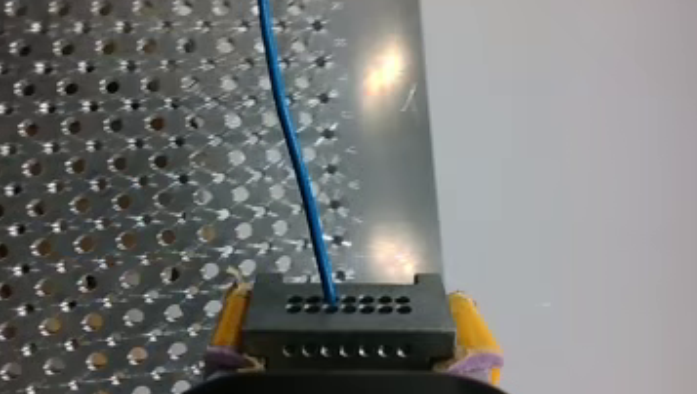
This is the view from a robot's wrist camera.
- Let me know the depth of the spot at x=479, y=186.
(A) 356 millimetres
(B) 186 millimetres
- (A) 356 millimetres
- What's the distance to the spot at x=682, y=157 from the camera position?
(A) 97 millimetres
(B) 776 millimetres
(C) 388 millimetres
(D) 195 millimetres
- (C) 388 millimetres
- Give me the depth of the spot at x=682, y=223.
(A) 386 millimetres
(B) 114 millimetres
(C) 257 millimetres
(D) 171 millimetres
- (A) 386 millimetres
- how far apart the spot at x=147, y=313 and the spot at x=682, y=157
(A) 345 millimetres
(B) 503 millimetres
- (A) 345 millimetres
